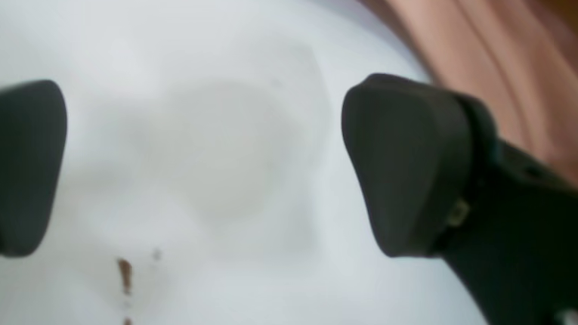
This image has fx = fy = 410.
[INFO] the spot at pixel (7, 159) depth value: 7.2 cm
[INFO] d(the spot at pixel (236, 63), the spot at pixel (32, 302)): 10.0 cm
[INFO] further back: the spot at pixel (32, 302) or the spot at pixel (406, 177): the spot at pixel (32, 302)
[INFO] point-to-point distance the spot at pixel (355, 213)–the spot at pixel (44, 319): 10.7 cm
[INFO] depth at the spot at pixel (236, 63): 13.2 cm
